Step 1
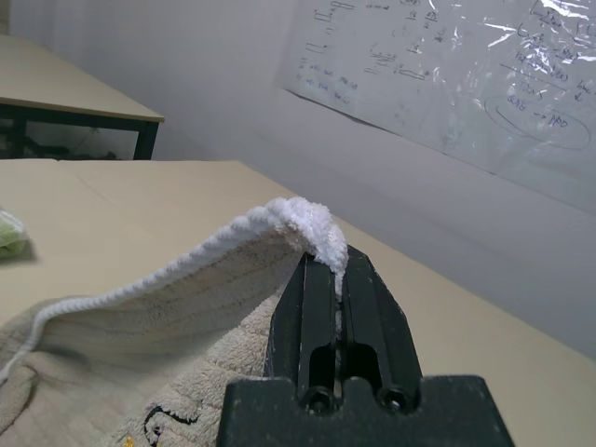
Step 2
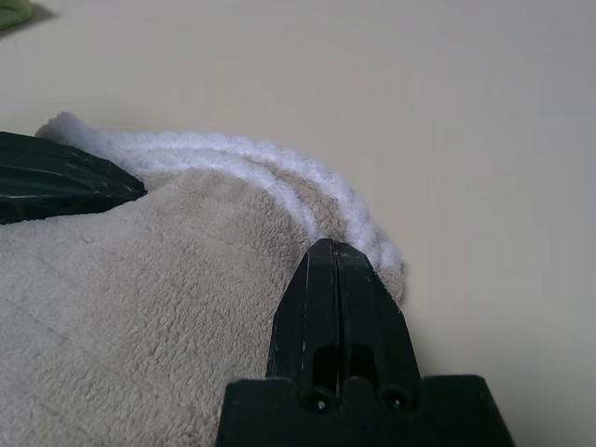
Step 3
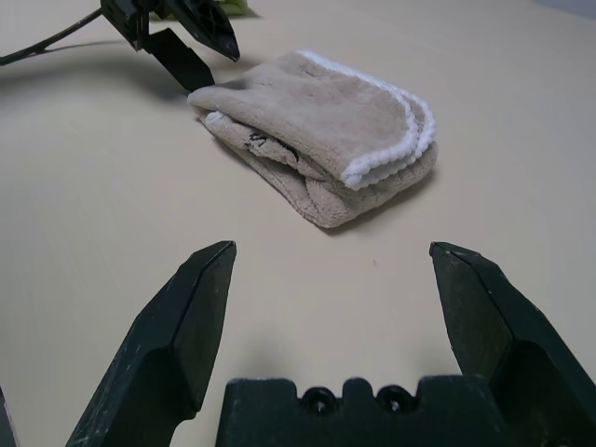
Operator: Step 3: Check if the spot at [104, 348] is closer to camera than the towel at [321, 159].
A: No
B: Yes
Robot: B
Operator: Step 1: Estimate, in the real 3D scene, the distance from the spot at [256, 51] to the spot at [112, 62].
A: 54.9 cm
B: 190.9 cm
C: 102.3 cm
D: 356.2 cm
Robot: C
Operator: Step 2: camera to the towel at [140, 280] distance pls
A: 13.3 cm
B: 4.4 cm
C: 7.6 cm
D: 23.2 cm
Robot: A
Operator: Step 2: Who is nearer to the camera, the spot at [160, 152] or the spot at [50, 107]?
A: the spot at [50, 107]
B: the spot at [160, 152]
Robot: B
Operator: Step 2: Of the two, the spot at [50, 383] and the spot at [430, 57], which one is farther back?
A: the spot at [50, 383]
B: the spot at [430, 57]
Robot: B
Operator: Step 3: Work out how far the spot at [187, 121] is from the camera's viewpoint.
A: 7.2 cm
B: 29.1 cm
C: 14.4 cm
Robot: B
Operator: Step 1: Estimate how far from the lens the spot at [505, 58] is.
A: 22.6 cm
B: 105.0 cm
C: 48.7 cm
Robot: B
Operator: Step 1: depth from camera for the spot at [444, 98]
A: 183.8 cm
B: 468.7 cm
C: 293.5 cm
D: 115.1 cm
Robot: D
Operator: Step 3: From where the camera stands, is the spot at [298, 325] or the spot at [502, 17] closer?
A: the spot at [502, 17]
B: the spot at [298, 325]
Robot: B
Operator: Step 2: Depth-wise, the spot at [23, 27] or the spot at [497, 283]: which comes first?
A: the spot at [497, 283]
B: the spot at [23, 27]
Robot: A
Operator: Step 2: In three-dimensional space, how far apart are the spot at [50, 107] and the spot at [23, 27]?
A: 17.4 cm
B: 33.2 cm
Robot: A
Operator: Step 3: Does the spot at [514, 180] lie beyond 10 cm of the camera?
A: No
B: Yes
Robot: B
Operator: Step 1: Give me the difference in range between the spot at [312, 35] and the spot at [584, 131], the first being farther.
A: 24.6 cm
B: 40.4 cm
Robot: B
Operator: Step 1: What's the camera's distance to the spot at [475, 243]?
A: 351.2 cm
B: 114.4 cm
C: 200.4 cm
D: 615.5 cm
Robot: B
